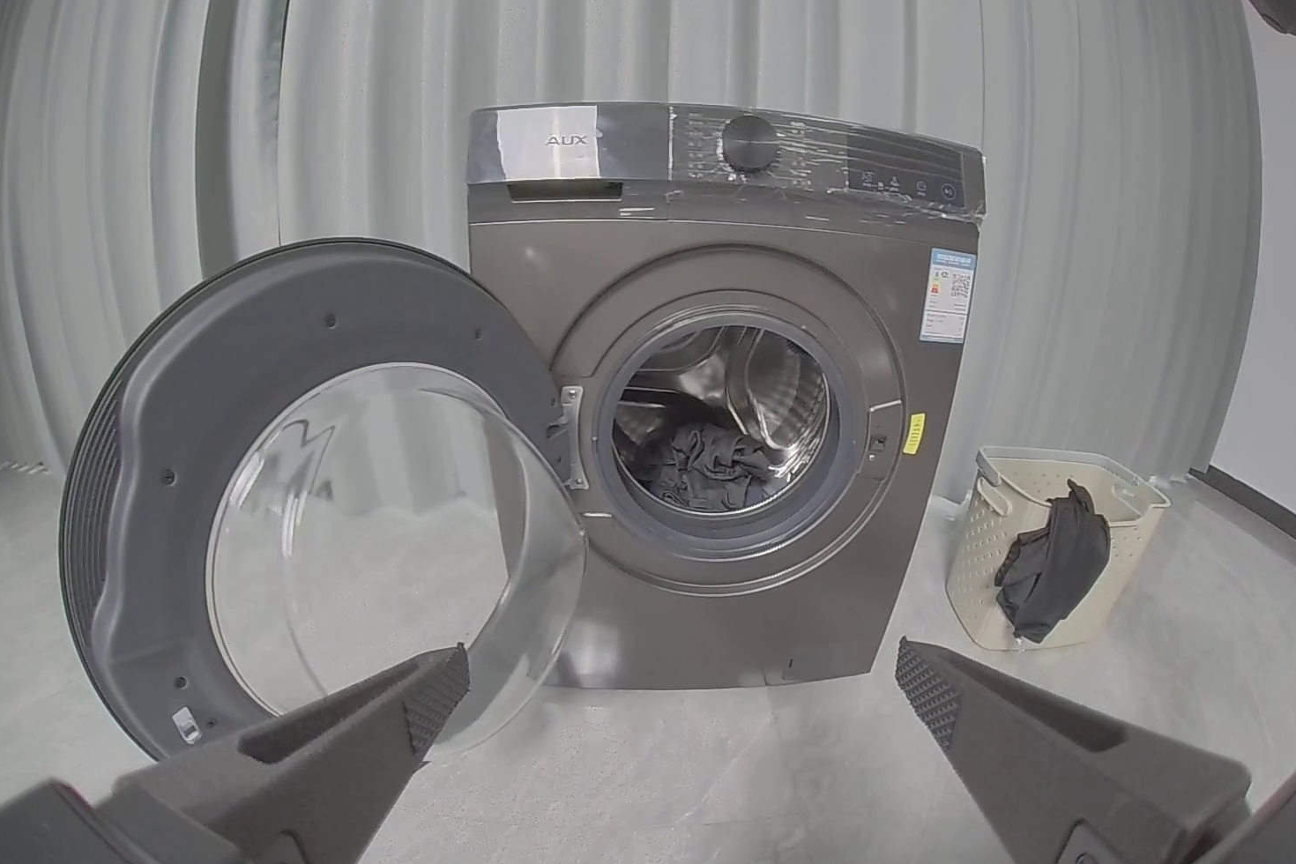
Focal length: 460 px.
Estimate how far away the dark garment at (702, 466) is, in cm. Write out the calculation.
Physical size: about 21.5 cm
Edge pixels: (644, 447), (762, 486)
Apparent size = sqrt((762 - 644)^2 + (486 - 447)^2) = 124 px
Distance from the camera = focal length * physical size / apparent size = 460 * 21.5 / 124 = 79.8 cm
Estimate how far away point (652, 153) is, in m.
0.427
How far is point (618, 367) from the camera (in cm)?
51.5
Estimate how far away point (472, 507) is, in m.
0.390
